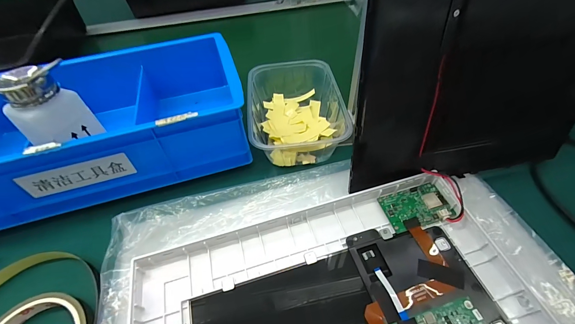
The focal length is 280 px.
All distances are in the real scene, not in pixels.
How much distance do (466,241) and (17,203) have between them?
43.5 cm

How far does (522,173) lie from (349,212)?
0.695 ft

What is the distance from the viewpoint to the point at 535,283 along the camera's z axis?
0.743ft

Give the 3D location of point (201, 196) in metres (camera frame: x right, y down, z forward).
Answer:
(-0.089, 0.035, 0.283)

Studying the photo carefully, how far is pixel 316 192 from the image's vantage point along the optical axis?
11.53 inches

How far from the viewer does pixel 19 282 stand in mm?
273

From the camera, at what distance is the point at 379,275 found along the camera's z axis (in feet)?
0.768

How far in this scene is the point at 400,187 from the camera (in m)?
0.283

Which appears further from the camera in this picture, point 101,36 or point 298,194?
point 101,36

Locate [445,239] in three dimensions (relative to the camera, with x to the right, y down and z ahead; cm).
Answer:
(14.3, 7.0, 25.0)

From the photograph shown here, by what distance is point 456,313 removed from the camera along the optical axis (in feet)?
0.686

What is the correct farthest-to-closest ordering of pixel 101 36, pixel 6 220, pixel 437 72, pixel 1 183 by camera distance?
pixel 101 36 > pixel 6 220 > pixel 1 183 > pixel 437 72

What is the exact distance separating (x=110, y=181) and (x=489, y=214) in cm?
38.8

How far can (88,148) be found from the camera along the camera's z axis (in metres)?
0.255

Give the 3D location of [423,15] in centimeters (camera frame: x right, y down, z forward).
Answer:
(9.2, -9.9, 18.6)

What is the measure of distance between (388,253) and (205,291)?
163 millimetres

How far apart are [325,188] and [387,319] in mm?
129

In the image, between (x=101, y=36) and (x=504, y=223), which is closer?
(x=504, y=223)

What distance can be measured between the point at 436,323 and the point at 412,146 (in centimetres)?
14.4

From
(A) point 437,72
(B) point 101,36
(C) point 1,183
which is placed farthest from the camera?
(B) point 101,36

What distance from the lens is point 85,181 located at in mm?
281

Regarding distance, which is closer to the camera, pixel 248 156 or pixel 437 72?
pixel 437 72

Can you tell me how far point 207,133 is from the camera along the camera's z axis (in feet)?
0.944
